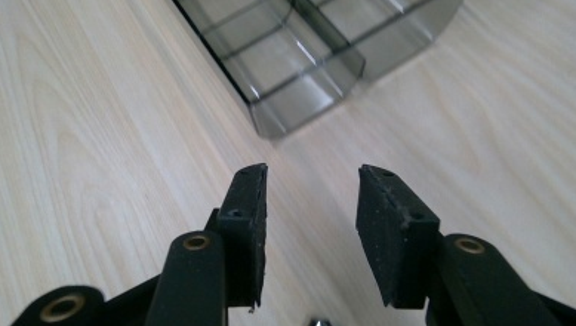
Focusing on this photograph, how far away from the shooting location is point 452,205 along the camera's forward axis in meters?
0.154

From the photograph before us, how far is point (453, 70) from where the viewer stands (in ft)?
0.589

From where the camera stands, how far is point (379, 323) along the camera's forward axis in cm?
13.9

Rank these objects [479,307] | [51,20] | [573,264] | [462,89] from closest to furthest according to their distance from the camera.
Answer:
[479,307] → [573,264] → [462,89] → [51,20]

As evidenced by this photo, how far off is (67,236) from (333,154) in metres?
0.141

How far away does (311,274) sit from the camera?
0.147 metres

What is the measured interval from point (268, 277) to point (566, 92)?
0.181 metres

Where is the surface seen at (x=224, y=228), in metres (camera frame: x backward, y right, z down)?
(-0.071, -0.014, 0.015)

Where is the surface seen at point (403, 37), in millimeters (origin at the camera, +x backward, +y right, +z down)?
(-155, 55, -60)

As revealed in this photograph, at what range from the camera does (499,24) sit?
0.618 feet

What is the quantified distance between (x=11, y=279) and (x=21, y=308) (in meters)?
0.016

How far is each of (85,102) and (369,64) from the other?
0.528 feet

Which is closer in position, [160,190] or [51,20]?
[160,190]

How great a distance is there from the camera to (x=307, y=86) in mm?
138

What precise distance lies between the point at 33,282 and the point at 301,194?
0.450 ft

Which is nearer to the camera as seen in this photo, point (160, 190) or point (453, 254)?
point (453, 254)

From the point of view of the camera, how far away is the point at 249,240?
7.0 cm

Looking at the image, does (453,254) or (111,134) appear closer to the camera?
(453,254)

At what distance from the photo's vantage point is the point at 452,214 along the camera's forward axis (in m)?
0.153

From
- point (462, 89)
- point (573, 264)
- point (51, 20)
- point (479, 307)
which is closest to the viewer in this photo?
point (479, 307)

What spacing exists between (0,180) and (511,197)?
0.866ft

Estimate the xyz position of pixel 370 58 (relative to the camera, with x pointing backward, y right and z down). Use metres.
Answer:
(-0.154, 0.039, -0.050)

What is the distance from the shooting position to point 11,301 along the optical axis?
5.88 inches
